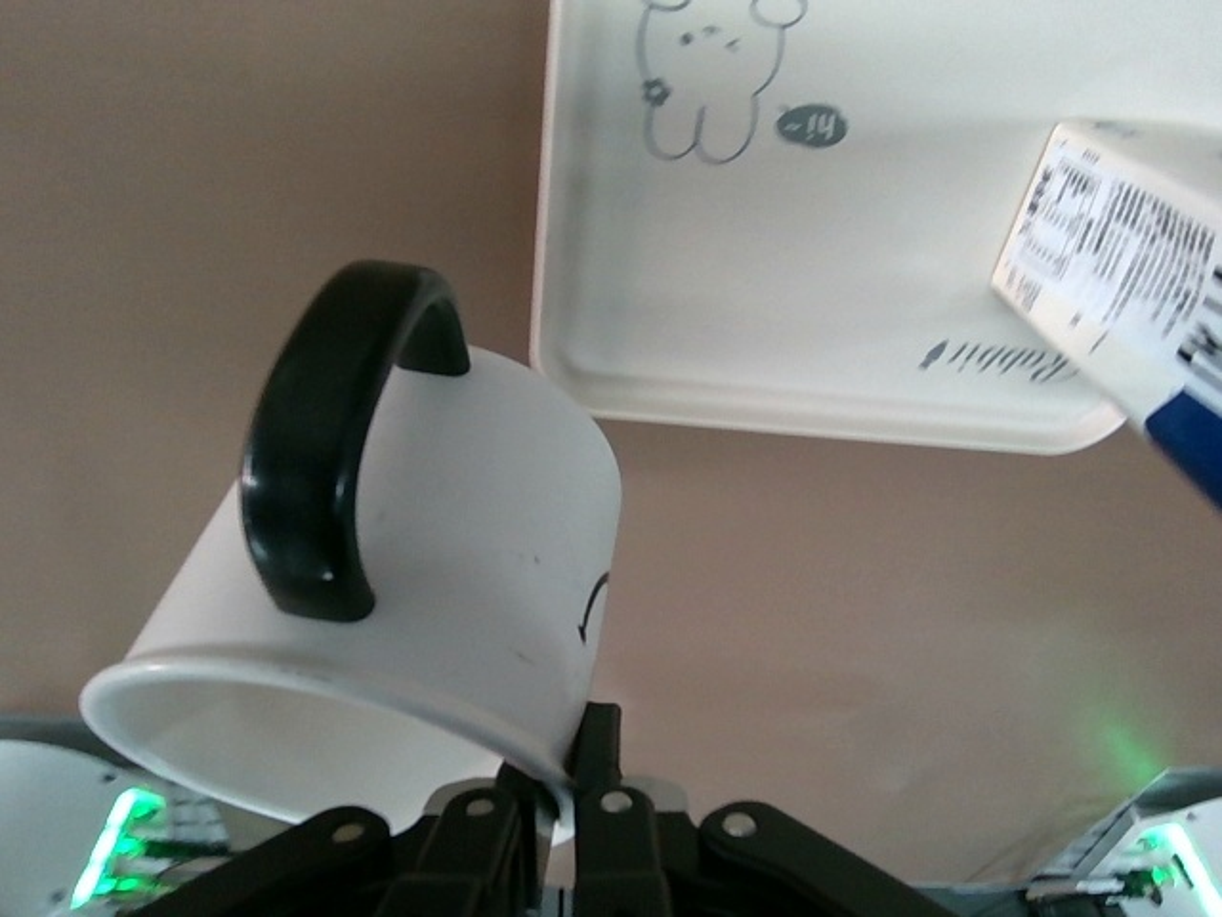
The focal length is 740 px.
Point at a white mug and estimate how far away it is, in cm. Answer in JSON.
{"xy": [367, 644], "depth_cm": 11.8}
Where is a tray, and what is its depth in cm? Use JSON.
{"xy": [787, 180], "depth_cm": 29.9}
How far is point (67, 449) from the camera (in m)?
0.374
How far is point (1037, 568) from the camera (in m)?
0.463
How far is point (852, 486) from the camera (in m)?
0.411
